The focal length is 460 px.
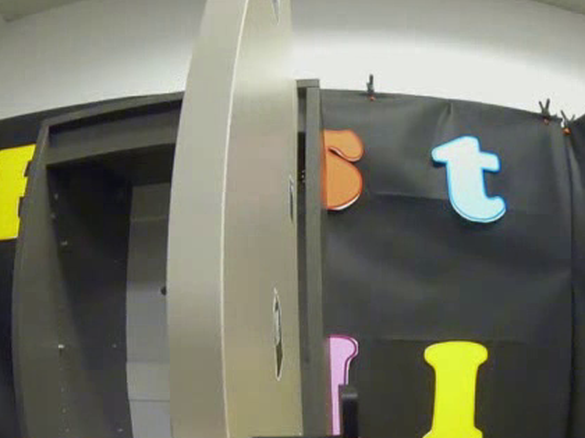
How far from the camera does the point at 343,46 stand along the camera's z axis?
4.610 feet

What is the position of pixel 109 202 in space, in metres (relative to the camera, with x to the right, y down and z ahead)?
(-0.332, -0.049, 0.769)

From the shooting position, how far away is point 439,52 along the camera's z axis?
1438 mm

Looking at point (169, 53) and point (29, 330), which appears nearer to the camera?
point (29, 330)

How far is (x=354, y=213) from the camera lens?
3.667 ft

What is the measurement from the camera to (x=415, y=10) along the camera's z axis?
1549 millimetres

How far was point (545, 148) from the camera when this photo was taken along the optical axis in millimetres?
1236

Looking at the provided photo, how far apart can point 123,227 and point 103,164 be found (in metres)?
0.197

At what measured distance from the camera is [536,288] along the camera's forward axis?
3.490ft

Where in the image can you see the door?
[230,259]

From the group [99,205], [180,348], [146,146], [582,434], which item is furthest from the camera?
[582,434]

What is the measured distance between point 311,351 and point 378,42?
1.369 metres

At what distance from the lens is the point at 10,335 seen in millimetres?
908

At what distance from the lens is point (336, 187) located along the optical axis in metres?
1.133

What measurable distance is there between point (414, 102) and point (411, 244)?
20.01 inches

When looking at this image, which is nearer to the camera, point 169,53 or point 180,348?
point 180,348

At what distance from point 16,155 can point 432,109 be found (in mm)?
1191

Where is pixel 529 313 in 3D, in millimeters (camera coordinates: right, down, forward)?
(632, 262, 1039)
